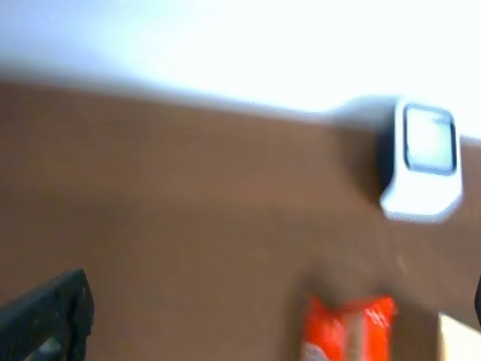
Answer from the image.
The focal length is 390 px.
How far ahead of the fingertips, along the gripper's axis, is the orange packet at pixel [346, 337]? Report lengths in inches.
approx. 6.8 inches
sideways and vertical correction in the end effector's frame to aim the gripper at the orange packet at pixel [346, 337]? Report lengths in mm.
right: 54 millimeters, then down: 237 millimeters
